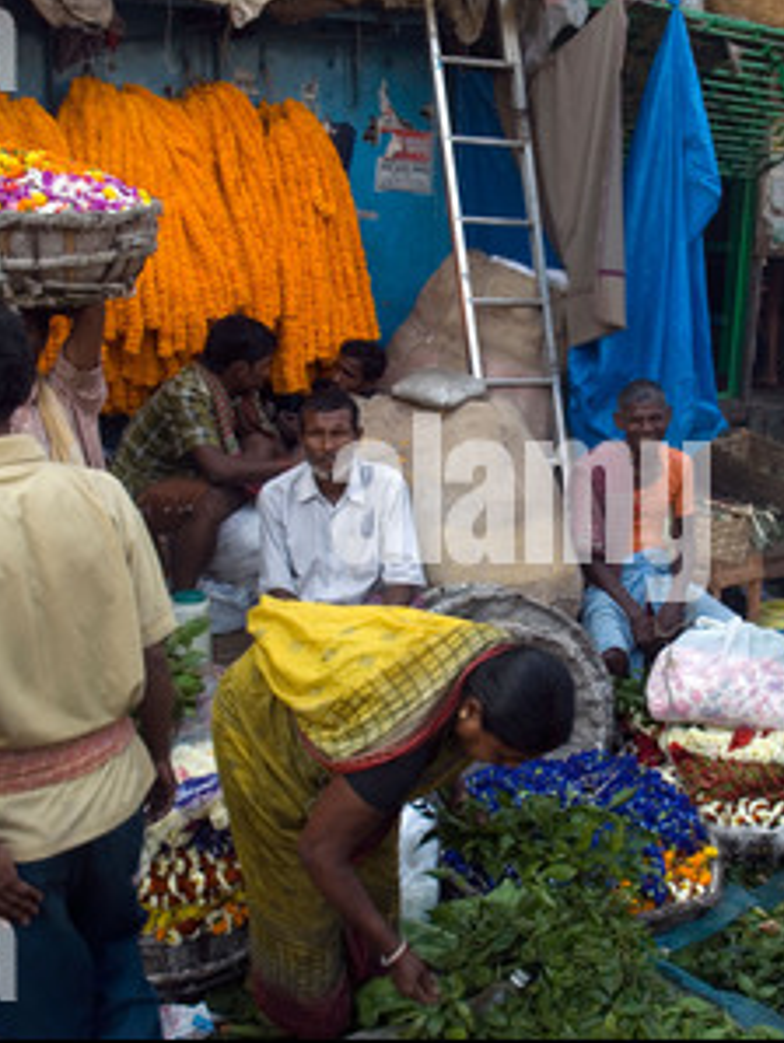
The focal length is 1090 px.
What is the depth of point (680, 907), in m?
3.311
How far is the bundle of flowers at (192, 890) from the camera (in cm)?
297.7
